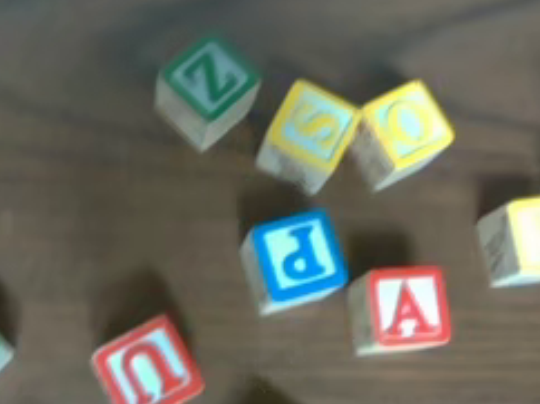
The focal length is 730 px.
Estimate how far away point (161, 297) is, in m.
0.291
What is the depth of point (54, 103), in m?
0.305
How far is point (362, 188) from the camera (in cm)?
31.4
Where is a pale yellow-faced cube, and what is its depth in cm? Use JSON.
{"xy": [532, 233], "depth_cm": 28.7}
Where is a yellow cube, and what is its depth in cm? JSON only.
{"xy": [313, 126], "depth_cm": 28.5}
